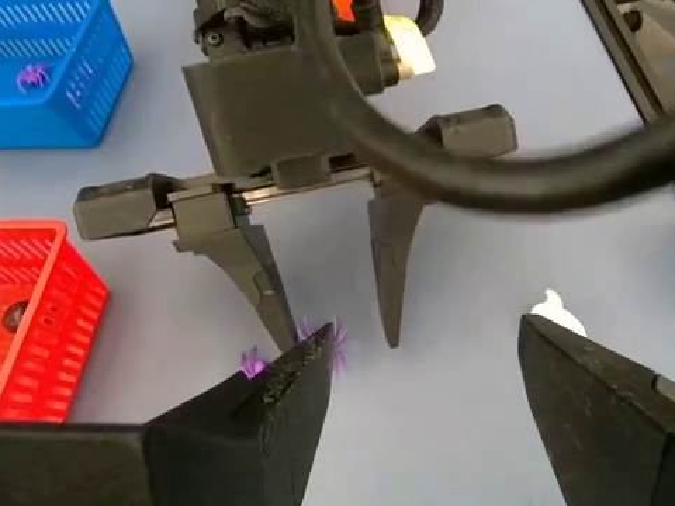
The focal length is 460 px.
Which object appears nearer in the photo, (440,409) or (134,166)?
(440,409)

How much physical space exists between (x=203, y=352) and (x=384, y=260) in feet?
0.385

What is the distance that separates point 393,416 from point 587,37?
28.6 cm

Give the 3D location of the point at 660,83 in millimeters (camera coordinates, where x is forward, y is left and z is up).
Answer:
(274, -206, 108)

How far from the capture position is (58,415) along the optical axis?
240 millimetres

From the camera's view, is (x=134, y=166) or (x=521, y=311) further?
(x=134, y=166)

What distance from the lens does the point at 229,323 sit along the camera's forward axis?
25.8 centimetres

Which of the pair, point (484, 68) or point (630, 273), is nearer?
point (630, 273)

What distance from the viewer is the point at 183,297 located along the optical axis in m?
0.271

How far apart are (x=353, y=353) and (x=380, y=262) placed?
0.192 feet

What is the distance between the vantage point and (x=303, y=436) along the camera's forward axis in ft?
0.272

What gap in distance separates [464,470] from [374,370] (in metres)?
0.062

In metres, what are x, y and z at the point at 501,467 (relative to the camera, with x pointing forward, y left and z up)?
(0.199, -0.074, -0.097)

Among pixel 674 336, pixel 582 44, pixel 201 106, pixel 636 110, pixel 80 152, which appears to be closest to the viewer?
pixel 201 106

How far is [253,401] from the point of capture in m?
0.067

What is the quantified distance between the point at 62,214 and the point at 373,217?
225 millimetres

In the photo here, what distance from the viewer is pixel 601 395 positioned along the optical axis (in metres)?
0.067

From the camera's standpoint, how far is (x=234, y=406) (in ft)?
0.216

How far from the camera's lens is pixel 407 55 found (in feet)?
0.499

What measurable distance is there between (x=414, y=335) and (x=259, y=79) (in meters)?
0.152

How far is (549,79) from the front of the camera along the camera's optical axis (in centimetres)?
29.3

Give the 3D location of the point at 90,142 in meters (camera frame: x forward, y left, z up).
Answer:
(0.333, 0.173, 0.078)

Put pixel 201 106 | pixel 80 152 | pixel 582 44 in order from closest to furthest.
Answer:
pixel 201 106 → pixel 582 44 → pixel 80 152
